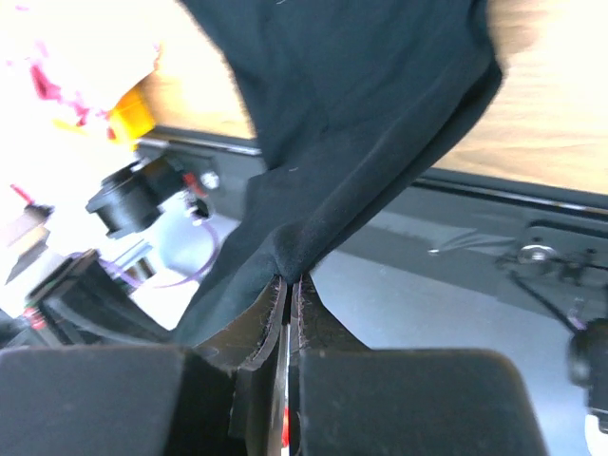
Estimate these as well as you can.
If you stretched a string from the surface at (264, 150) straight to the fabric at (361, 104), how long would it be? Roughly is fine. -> 0.13 m
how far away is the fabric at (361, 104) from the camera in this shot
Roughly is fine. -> 0.34 m
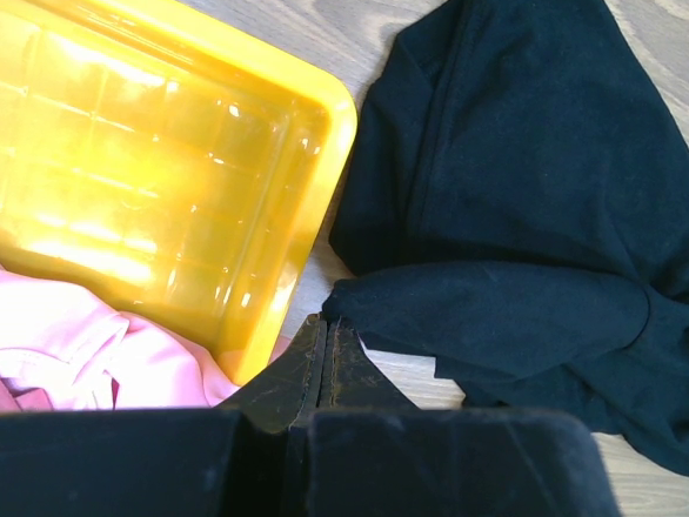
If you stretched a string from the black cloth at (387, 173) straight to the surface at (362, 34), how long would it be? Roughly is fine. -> 0.07 m
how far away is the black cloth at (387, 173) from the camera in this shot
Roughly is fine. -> 0.26 m
